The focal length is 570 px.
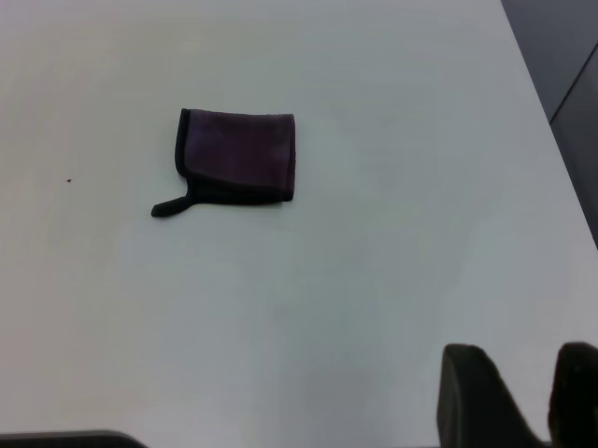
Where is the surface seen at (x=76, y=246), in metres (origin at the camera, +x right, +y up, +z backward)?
(-0.200, -0.017, -0.525)

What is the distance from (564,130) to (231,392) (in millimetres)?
837

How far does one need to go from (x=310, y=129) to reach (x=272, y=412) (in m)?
0.305

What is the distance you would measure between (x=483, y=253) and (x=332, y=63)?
0.289 meters

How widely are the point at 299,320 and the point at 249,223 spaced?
0.110 metres

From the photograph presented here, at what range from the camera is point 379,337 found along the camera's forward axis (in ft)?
1.629

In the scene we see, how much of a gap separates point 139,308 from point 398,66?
0.411 meters

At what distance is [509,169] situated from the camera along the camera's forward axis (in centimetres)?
60.6

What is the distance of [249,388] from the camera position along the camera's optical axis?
0.467 metres

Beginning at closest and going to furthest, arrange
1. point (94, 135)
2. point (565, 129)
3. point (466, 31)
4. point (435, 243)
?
point (435, 243) < point (94, 135) < point (466, 31) < point (565, 129)

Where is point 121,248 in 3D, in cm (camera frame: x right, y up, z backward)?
(-15.9, -1.8, -52.7)

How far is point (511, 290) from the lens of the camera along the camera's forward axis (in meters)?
0.529

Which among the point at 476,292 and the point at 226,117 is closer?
the point at 476,292

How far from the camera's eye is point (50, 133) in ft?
1.943

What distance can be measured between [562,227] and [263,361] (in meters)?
0.327

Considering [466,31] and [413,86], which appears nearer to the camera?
[413,86]

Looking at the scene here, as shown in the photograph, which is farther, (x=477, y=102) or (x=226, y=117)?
(x=477, y=102)

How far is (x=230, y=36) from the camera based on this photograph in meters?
0.688

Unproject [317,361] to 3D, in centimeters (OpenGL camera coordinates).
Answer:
(2.0, -11.3, -48.2)

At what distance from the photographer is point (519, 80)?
67.9 cm

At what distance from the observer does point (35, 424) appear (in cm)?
44.3

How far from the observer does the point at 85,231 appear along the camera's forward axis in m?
0.534

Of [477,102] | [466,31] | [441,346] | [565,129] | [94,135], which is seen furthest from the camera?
[565,129]
